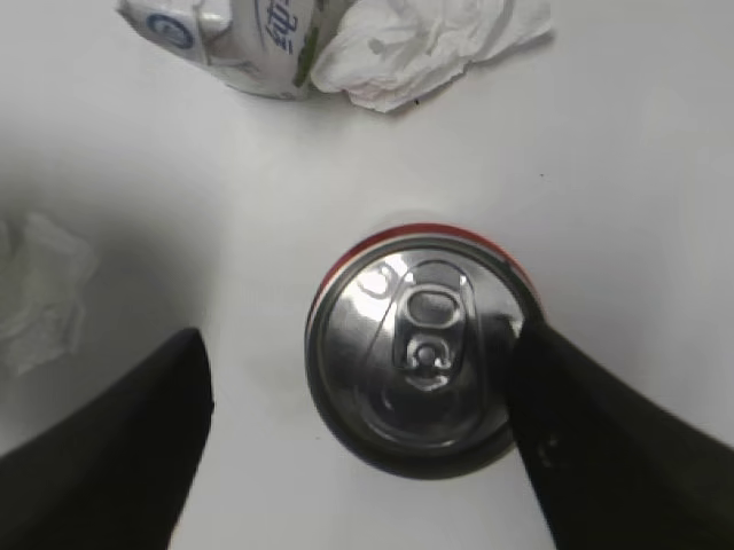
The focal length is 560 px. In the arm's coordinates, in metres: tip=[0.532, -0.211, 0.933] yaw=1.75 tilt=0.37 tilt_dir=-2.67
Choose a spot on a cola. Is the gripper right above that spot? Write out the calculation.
Cola: pixel (415, 347)
Going straight down, the gripper lands at: (364, 370)
Offset right in the image ≈ 0.011 m
Offset up in the image ≈ 0.005 m
Image right, in the arm's axes = (cos(yaw), sin(yaw)) = (cos(1.75), sin(1.75)) = (-0.178, 0.984)
Image up, in the arm's axes = (-sin(yaw), cos(yaw)) = (-0.984, -0.178)
Move = offset right × image right + offset up × image up = 0.011 × (-0.178, 0.984) + 0.005 × (-0.984, -0.178) = (-0.007, 0.010) m
Goal = tip + move = (0.532, -0.211) + (-0.007, 0.010) = (0.525, -0.201) m
Distance to move = √((-0.007)² + 0.010²) = 0.012 m
Lined up (within 0.02 m)? 0.012 < 0.02, so yes
